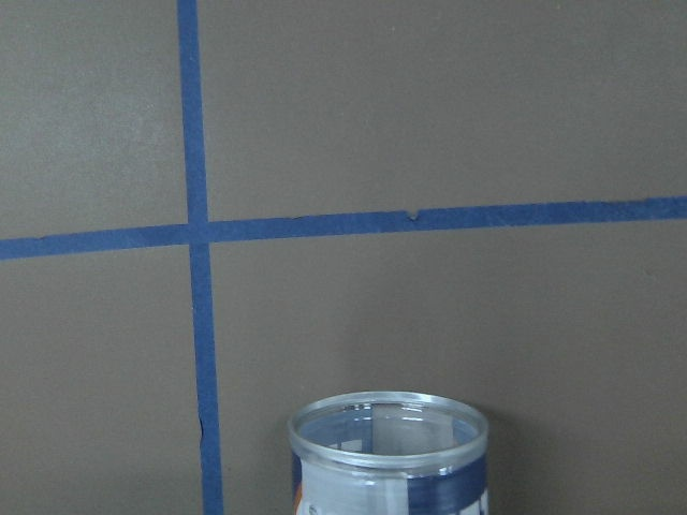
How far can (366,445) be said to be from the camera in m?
0.227

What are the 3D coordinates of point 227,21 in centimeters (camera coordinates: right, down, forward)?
(-5.6, -11.4, 24.0)

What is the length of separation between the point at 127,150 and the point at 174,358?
10.4cm

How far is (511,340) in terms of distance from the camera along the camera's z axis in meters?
0.225

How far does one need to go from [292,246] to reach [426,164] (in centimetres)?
7.3

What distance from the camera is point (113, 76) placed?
0.245 m

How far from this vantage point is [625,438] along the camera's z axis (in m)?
0.219

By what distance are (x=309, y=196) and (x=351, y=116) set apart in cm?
4.2

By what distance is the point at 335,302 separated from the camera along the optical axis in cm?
23.3

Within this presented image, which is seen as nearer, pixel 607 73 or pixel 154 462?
pixel 607 73

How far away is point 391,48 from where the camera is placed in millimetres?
231

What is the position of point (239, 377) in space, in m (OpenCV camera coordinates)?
(-0.049, 0.056, 0.238)

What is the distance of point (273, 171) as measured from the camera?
0.237 meters

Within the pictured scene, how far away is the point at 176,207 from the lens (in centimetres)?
24.1

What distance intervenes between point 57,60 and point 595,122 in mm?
259

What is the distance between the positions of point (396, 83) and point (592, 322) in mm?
139

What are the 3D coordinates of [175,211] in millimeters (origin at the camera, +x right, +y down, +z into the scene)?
(-81, -23, 241)

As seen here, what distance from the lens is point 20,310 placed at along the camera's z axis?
0.250m

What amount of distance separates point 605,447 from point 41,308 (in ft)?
0.902

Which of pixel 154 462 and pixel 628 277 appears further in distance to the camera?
pixel 154 462
